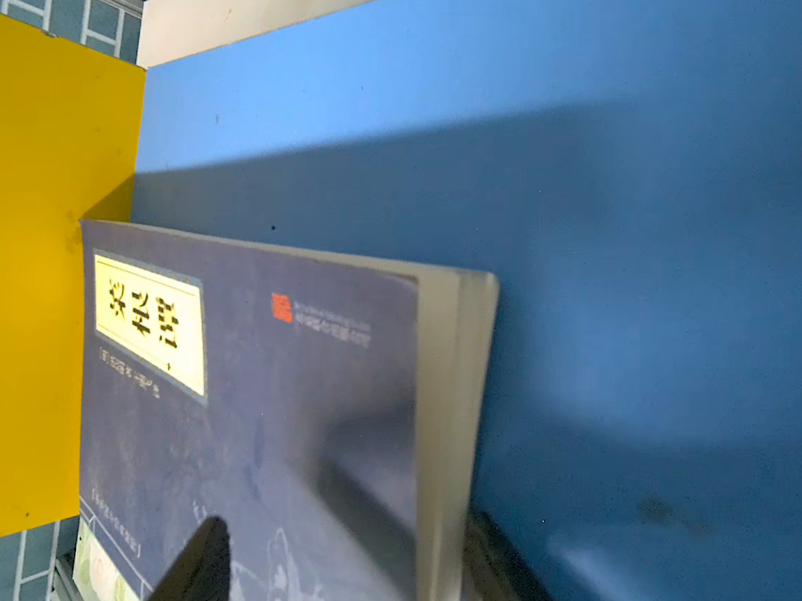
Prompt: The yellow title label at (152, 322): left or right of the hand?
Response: left

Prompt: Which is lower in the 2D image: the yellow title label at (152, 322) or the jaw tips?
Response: the jaw tips

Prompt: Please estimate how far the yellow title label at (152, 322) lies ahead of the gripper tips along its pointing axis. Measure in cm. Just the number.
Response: 7.8

